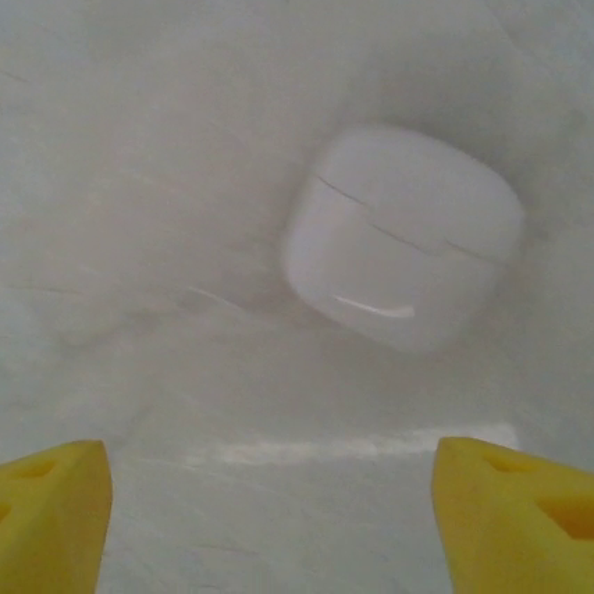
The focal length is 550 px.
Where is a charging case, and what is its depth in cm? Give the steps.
Position in the image: (402, 235)
Edge pixels: (304, 189), (494, 284)
Size in the image = √((494 − 304)² + (284 − 189)²) = 212 px
True size ≈ 4.5 cm
Distance = focal length × true size / size in the image = 550 × 4.5 / 212 = 11.7 cm
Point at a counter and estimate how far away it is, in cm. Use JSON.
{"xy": [73, 93], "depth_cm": 14.8}
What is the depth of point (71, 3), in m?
0.141
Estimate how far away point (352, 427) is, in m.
0.153
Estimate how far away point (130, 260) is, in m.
0.159
